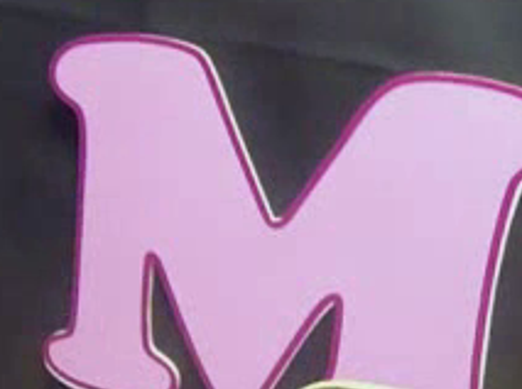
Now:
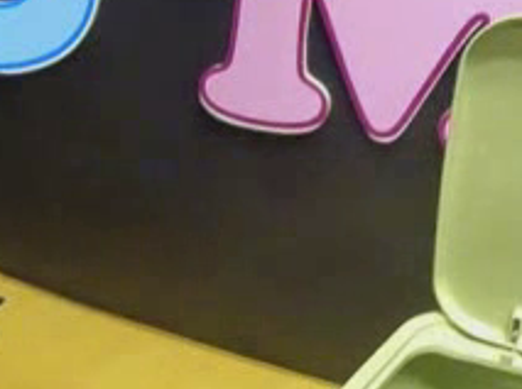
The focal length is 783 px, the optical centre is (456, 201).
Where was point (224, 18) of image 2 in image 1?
[64, 283]
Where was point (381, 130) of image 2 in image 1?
out of view
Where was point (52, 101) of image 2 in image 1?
out of view
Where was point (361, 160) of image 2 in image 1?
out of view
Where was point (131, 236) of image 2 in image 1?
out of view
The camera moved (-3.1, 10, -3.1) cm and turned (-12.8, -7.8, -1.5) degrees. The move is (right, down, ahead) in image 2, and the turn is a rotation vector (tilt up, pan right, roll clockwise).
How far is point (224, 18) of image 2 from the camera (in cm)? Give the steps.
Match in image 1: (64, 283)
Lens distortion: too large to triangulate
Depth by eye: about 59.7 cm
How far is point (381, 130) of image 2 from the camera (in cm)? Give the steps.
Match in image 1: out of view, so can't triangulate
Depth by eye: about 60.9 cm
